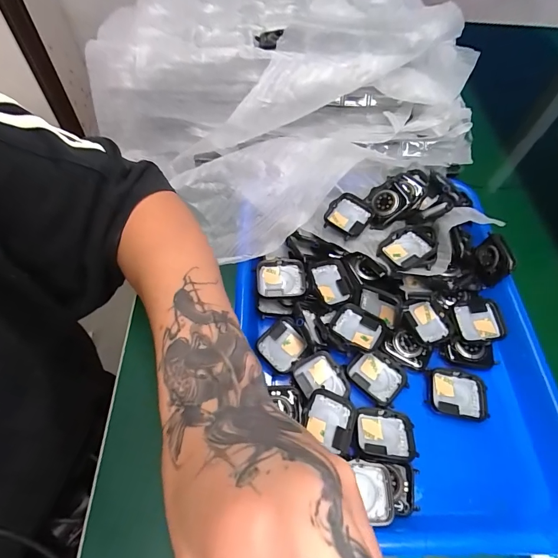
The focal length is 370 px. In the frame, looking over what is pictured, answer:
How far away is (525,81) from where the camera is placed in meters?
0.787

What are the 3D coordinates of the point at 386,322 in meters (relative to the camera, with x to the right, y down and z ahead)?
(0.093, 0.038, 0.319)

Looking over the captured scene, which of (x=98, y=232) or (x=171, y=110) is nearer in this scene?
(x=98, y=232)

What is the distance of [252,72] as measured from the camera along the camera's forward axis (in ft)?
1.137

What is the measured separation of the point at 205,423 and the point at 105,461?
158 millimetres

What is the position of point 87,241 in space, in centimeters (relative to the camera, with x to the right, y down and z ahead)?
(-14.2, -2.8, 27.4)

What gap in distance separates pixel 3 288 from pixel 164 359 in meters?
0.149

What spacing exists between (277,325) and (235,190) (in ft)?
0.476

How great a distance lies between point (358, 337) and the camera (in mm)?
315

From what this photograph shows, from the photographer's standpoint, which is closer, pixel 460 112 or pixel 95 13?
pixel 460 112

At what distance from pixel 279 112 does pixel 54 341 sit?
0.933 feet

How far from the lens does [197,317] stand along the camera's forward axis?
20.9cm

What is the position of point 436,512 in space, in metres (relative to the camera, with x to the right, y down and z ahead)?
(0.110, 0.162, 0.256)

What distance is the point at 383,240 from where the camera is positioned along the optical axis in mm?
344

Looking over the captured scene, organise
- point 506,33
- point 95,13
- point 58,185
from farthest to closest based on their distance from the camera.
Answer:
point 95,13 > point 506,33 > point 58,185

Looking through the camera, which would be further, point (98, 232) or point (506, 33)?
point (506, 33)

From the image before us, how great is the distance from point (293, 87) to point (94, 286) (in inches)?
9.82

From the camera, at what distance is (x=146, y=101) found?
0.355 meters

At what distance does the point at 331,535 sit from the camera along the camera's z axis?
0.113 meters

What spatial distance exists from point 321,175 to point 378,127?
0.303 feet

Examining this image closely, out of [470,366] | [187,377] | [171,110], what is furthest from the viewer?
[171,110]

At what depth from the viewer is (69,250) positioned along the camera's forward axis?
27.2 centimetres

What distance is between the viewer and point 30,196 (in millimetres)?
244
